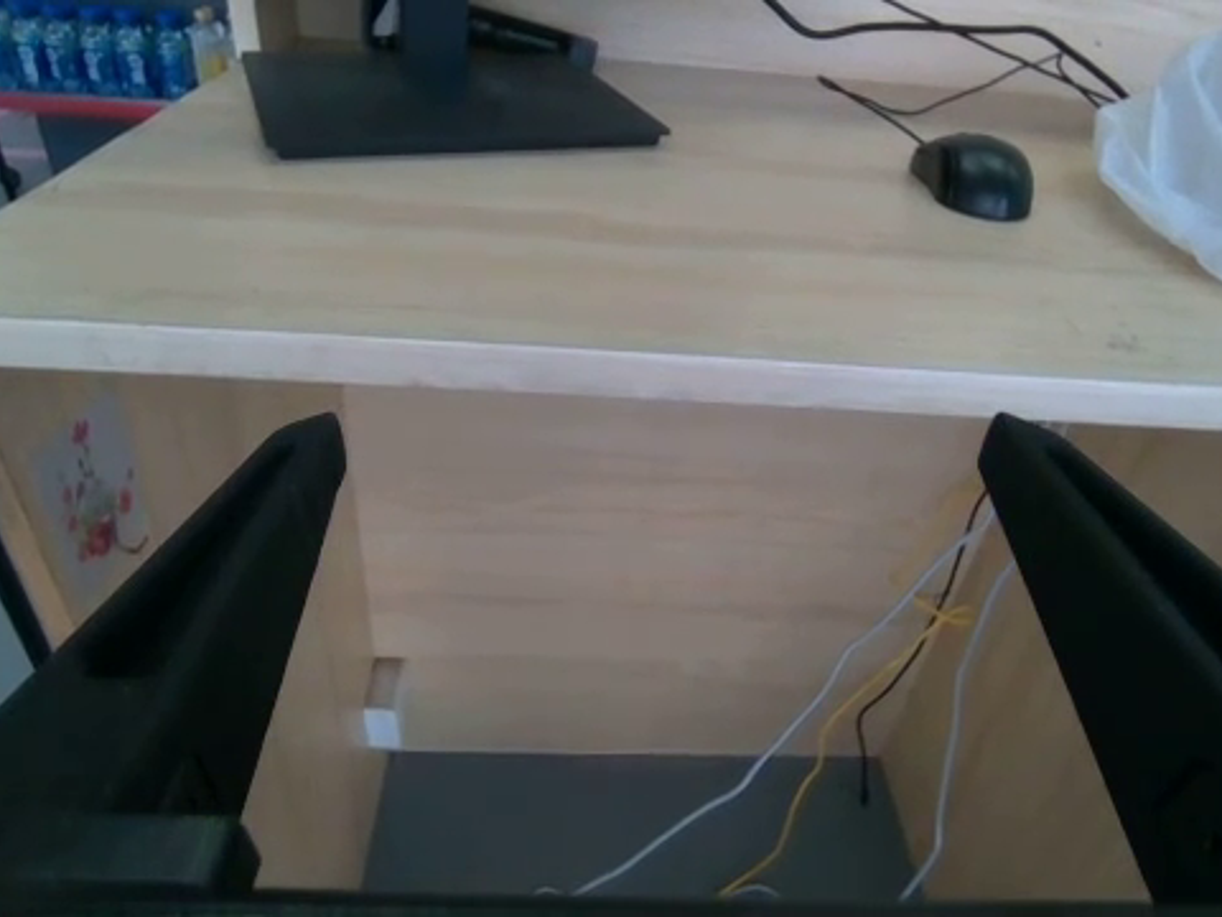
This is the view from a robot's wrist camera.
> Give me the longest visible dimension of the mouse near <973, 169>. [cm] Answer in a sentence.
The physical length of the mouse near <973, 169> comes to roughly 6.3 centimeters.
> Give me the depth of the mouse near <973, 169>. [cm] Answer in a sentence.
The distance from the camera to the mouse near <973, 169> is 42.4 centimeters.
